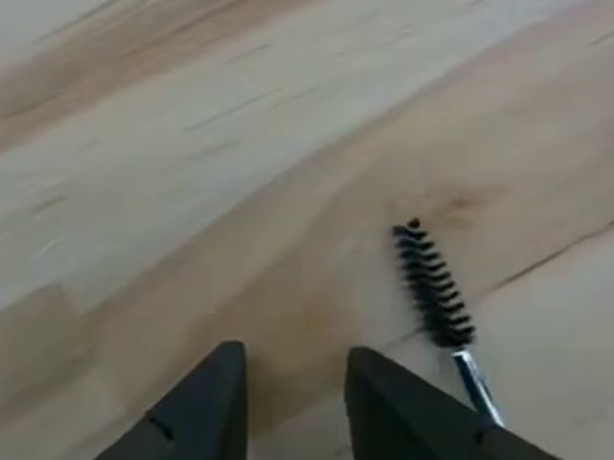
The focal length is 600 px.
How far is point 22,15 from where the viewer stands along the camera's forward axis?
106 millimetres

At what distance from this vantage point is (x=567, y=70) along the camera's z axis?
11.3 cm

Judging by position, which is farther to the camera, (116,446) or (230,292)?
(230,292)

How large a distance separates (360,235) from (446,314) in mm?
20

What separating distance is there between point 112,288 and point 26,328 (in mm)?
17

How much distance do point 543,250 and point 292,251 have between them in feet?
0.15

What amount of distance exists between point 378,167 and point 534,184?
0.03 meters

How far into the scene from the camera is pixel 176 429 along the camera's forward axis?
0.07 metres

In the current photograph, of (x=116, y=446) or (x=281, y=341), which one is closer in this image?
(x=116, y=446)

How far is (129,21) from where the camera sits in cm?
10.7

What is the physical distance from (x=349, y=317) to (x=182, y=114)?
47 mm

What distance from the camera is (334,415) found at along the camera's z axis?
0.338 feet

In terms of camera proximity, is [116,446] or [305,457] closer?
[116,446]

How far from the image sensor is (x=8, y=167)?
0.10 meters

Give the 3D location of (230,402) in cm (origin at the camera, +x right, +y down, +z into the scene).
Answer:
(-1.1, 2.3, 7.9)

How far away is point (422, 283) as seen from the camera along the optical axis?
0.349 feet

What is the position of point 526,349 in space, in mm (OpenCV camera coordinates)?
(38, 21, 107)

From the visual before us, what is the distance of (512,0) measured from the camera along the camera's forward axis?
0.372ft

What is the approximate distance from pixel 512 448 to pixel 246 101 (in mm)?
70

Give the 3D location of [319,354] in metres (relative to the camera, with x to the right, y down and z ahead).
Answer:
(0.002, 0.022, 0.104)

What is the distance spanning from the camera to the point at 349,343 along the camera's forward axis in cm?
10.5
